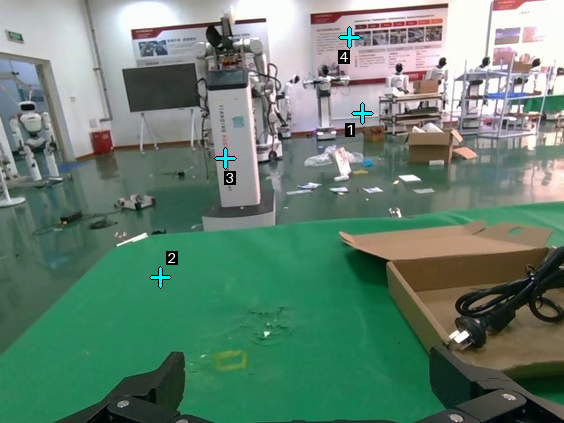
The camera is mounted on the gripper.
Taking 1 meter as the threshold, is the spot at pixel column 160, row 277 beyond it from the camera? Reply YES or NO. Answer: NO.
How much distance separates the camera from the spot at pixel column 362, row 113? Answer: 6.31 meters.
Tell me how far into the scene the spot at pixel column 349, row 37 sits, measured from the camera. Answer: 5.94 meters.
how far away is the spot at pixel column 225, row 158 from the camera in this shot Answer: 2.43 meters.
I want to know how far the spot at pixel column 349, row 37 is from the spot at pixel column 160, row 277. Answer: 6.32 meters.
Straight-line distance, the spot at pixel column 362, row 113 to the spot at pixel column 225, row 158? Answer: 4.55 meters.
